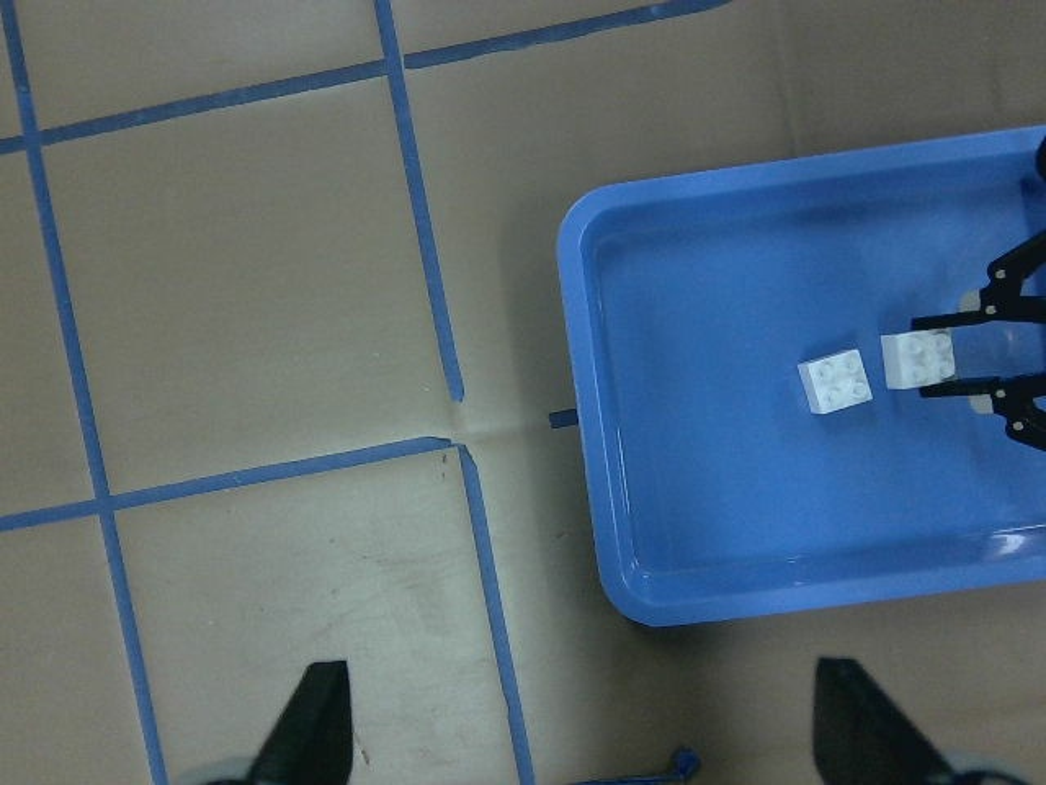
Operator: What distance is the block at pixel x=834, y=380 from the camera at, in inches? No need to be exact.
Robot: 18 inches
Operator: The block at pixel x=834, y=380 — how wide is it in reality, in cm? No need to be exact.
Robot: 4 centimeters
